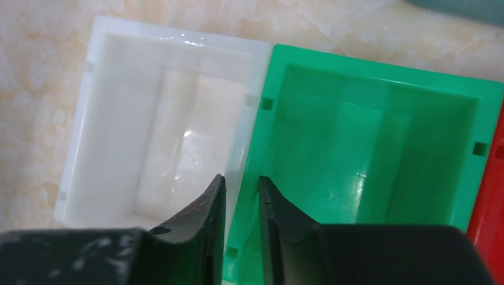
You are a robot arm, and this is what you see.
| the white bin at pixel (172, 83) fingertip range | 14 cm. |
